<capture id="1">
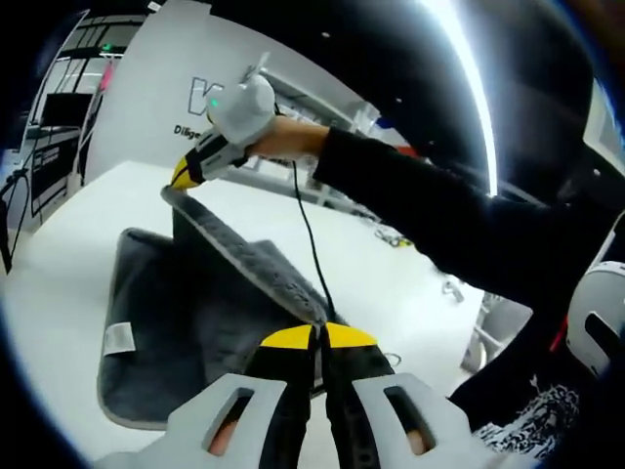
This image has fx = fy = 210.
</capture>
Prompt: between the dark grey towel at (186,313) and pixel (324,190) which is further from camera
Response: Pixel (324,190)

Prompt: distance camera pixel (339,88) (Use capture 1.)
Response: About 2.8 m

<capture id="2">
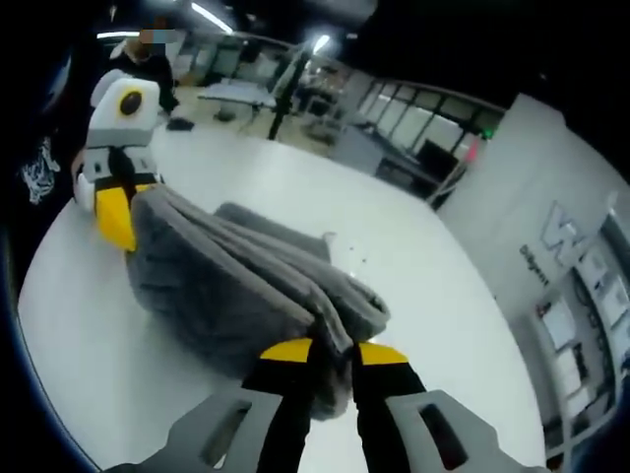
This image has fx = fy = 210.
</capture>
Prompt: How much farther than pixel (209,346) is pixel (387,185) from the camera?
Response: About 0.7 m

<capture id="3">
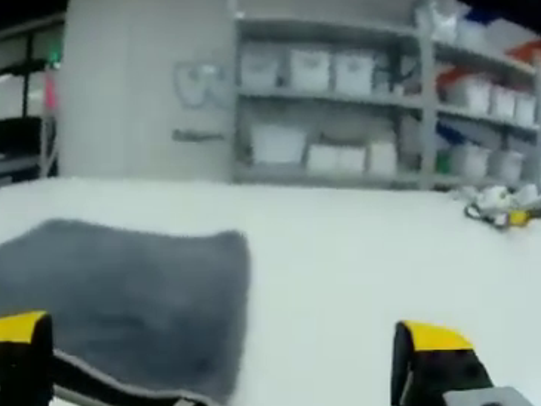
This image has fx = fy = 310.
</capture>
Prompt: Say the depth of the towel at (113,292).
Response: About 0.3 m

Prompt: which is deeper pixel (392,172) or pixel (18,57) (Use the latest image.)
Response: Pixel (18,57)

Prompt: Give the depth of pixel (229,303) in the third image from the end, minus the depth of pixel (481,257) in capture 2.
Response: -1.7 m

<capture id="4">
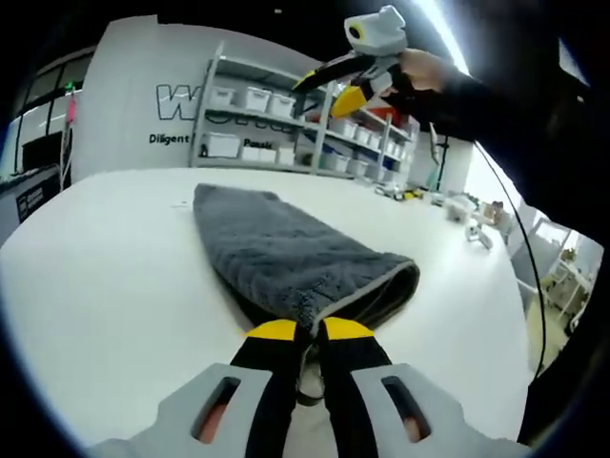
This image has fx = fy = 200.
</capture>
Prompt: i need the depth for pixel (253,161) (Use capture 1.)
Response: About 2.3 m

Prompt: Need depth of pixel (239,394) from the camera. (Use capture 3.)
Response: About 0.2 m

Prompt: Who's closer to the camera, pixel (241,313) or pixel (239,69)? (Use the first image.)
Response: Pixel (241,313)

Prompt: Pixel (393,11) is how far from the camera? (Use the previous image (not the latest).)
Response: About 2.1 m

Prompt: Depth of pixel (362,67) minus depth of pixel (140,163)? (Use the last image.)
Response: About -1.4 m

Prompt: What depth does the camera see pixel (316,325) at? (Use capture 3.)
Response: About 0.3 m

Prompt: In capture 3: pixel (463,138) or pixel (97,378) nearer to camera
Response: Pixel (97,378)

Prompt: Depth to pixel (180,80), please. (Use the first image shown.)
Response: About 1.5 m

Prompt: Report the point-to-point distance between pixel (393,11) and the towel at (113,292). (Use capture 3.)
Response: About 2.8 m

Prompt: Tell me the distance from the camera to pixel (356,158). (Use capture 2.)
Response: About 2.4 m

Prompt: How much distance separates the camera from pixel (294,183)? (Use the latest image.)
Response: About 0.8 m

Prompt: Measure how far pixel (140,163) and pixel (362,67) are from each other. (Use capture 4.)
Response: About 2.6 m

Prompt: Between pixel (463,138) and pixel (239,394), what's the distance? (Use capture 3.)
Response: About 3.4 m

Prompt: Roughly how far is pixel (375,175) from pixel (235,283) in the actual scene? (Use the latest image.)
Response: About 3.8 m

